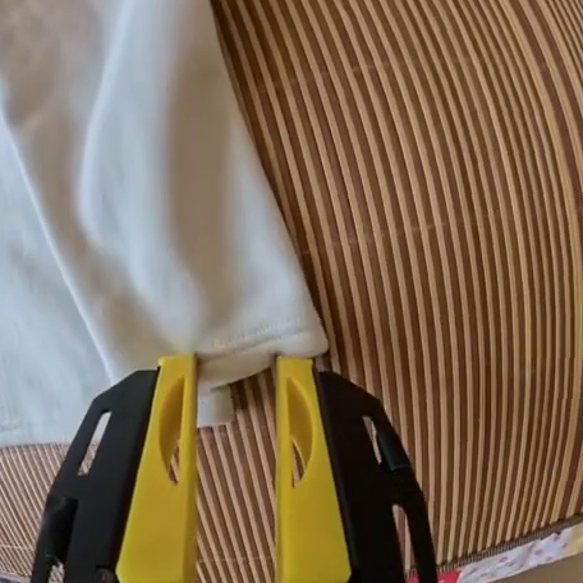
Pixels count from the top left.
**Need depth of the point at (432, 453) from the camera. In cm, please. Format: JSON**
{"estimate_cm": 15.4}

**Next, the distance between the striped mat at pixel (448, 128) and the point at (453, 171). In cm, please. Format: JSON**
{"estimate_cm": 1.8}

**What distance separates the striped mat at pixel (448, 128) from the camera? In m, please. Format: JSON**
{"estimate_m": 0.138}

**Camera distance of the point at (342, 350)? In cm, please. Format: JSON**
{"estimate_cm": 14.9}

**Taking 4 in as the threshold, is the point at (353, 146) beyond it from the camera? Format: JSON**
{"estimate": true}

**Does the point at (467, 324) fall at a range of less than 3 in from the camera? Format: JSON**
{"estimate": false}

